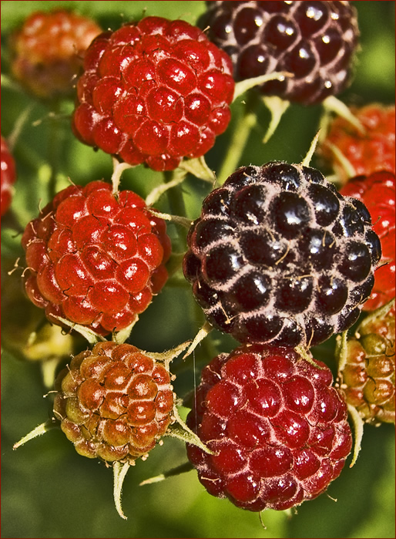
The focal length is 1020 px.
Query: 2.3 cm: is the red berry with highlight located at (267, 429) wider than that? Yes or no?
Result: No
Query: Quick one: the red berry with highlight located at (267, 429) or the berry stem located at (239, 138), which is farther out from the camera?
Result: The berry stem
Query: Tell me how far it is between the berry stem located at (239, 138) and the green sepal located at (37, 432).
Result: 3.5 cm
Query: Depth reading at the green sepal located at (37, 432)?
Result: 7.0 cm
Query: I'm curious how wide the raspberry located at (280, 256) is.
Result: 1.2 cm
